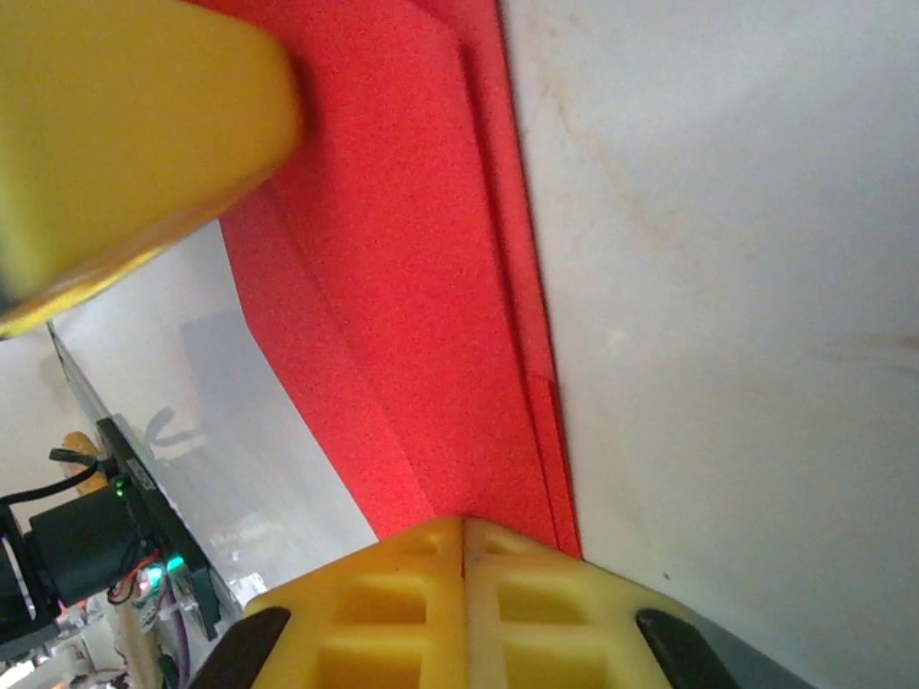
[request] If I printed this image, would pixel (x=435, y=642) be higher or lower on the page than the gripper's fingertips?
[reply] lower
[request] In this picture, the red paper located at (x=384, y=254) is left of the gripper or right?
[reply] left
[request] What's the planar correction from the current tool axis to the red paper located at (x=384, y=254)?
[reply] left: 1.2 cm, up: 4.6 cm
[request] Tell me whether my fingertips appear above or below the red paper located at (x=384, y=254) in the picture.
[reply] below
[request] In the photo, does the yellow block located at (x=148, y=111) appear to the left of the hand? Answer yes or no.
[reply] yes
